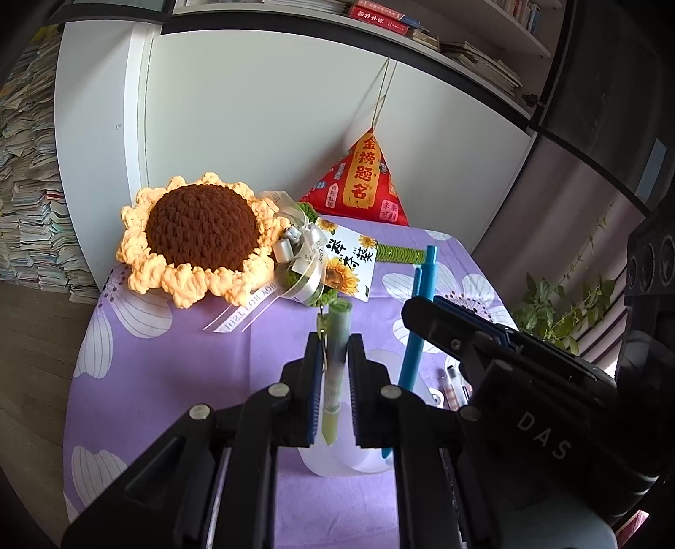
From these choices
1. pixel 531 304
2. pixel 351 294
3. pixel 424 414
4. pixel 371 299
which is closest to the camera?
pixel 424 414

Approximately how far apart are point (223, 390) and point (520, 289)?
898 millimetres

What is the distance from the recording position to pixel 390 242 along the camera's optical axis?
16.55 inches

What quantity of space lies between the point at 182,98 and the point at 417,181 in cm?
61.0

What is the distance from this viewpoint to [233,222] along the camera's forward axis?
244 millimetres

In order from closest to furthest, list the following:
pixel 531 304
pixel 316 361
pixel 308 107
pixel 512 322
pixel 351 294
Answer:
pixel 316 361 < pixel 351 294 < pixel 512 322 < pixel 308 107 < pixel 531 304

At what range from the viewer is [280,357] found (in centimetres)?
22.8

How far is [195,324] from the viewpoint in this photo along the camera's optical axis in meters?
0.223

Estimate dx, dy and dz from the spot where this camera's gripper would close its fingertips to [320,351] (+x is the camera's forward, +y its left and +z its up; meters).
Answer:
(-0.025, 0.008, 0.003)

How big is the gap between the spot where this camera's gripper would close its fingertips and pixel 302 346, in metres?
0.122

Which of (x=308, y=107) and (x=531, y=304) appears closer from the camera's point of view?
(x=308, y=107)

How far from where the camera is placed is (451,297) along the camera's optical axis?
1.181 feet

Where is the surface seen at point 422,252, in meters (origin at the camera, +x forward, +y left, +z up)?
(0.386, -0.129, 0.036)

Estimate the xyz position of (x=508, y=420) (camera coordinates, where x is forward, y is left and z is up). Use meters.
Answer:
(0.050, -0.045, -0.039)

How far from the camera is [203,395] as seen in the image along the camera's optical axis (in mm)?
179

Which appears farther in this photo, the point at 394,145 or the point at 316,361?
the point at 394,145

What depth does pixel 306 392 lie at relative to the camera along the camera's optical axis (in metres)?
0.079

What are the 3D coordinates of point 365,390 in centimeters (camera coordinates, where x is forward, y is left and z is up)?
(8.2, -0.9, -3.9)

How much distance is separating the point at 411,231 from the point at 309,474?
419 mm

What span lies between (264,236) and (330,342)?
0.658 ft

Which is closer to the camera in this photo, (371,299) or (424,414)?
(424,414)

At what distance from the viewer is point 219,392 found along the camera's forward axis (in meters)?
0.186

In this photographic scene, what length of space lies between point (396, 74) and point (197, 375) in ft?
2.040

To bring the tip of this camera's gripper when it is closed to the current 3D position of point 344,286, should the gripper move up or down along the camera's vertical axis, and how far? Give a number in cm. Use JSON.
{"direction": "up", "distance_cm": 2.3}

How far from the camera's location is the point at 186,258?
21.3 centimetres

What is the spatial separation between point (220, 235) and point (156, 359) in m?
0.134

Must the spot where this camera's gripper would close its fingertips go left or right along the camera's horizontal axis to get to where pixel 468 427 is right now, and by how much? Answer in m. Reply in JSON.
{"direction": "right", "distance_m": 0.038}
